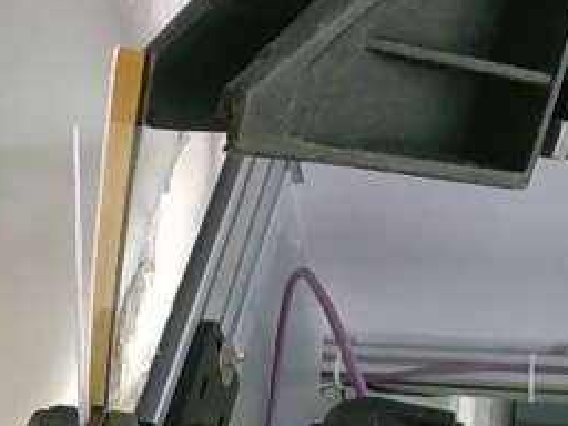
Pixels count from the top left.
(1) Which is at a greater distance from the camera, point (562, 218) or point (318, 38)?
Solution: point (562, 218)
(2) how far past point (29, 200) is point (529, 340), depth-wise
Give it in cm. Spell it out.
Solution: fifty-three centimetres
(3) Next: point (513, 118) or point (322, 43), which is closer to the camera?
Solution: point (322, 43)
(4) What's the camera depth reading for point (376, 127) in cm? Spell it out.
Solution: eighteen centimetres
